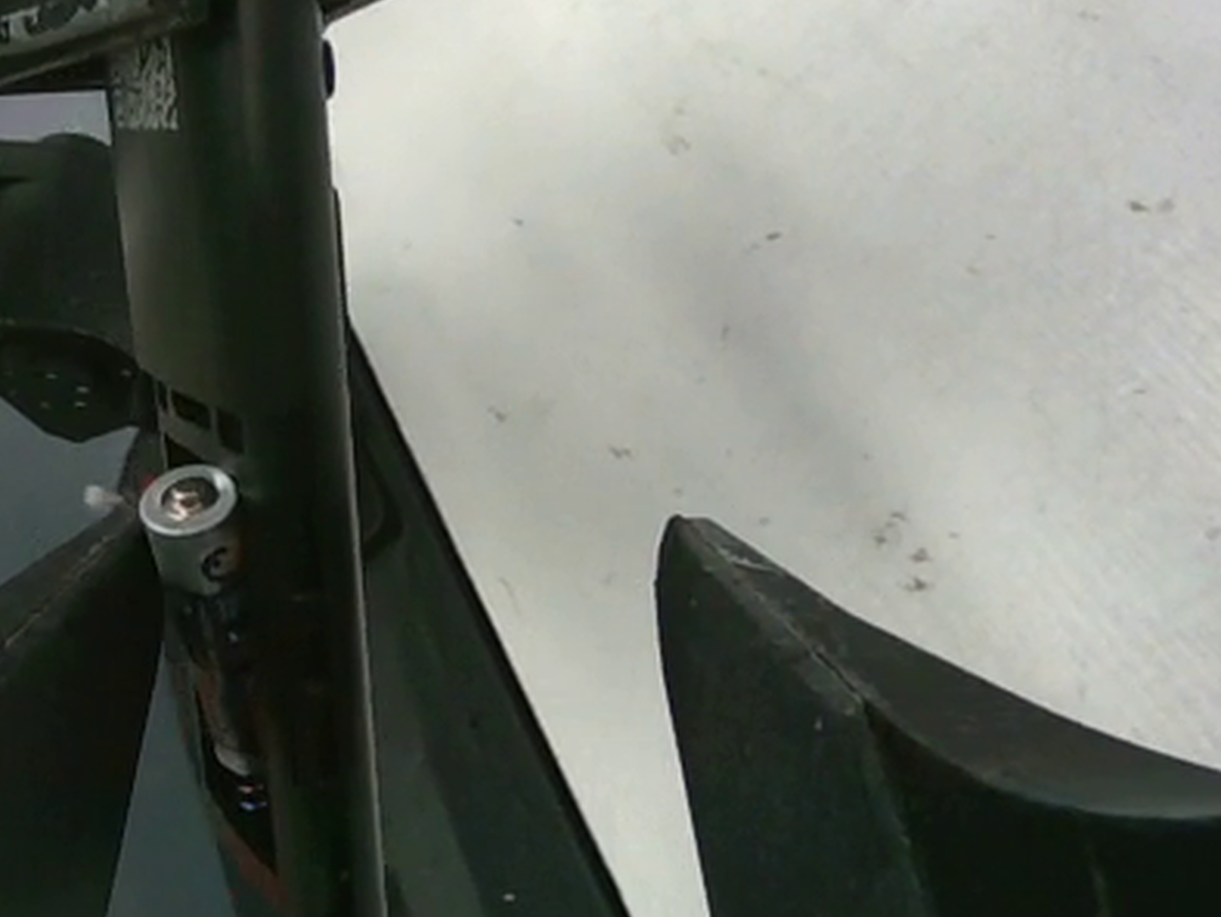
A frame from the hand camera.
Sharing only one half of the picture, left or right, which half would mostly show the battery @ (193, 534)?
Answer: Left
If the remote control were pushed sideways toward the image's nearest edge, would it go left or right?
Answer: Left
If the robot turned its wrist camera as little as possible so that the remote control ended up dead centre, would it turn left or right?
Answer: Left
Discarding the one that sits higher in the picture, which of the remote control or the battery @ (193, 534) is kept?
Answer: The battery
